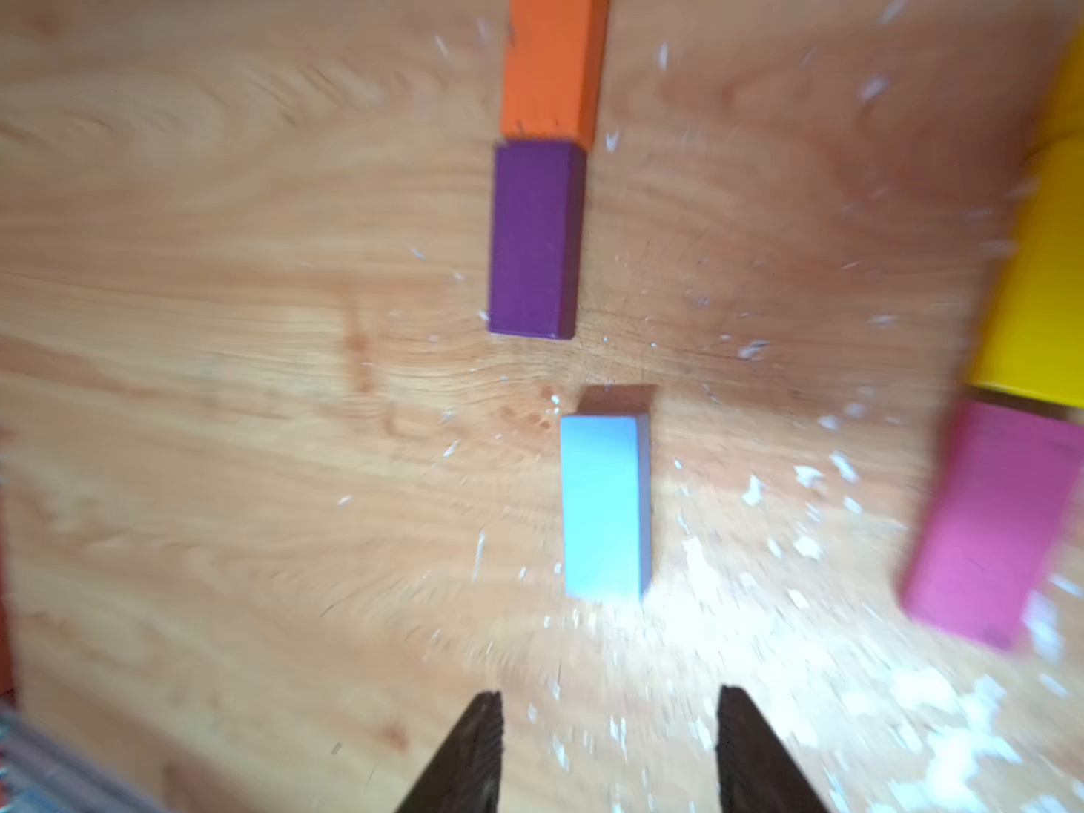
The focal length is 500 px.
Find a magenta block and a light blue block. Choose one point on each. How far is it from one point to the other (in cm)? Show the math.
Magenta block: at (993, 518), depth: about 13.4 cm
Light blue block: at (604, 510), depth: about 17.2 cm
Difference across the image: about 10.6 cm
Depth difference = 17.2 - 13.4 = 3.8 cm
Distance = sqrt(difference across the image^2 + depth difference^2) = sqrt(10.6^2 + 3.8^2) = 11.3 cm
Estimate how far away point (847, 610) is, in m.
0.17
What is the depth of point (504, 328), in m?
0.18
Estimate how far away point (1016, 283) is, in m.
0.13
